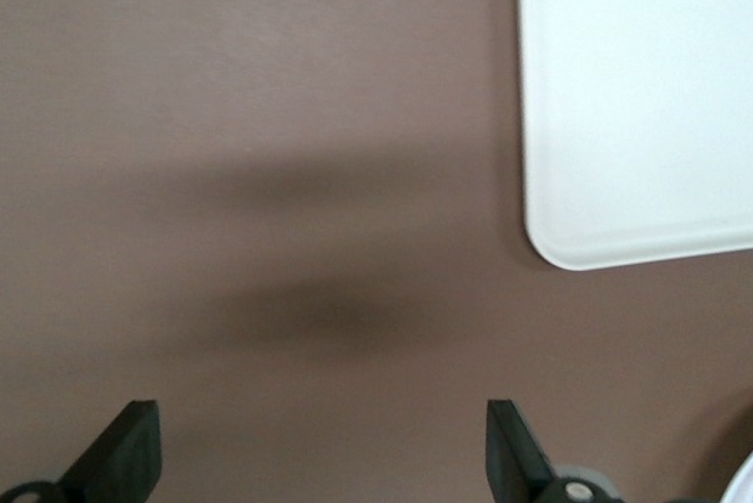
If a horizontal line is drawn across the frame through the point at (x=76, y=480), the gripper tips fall above it.
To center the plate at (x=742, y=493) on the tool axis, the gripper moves 26.6 centimeters right and 15.0 centimeters down.
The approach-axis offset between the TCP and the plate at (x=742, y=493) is 19.2 centimeters.
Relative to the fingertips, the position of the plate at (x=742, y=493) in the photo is lower.
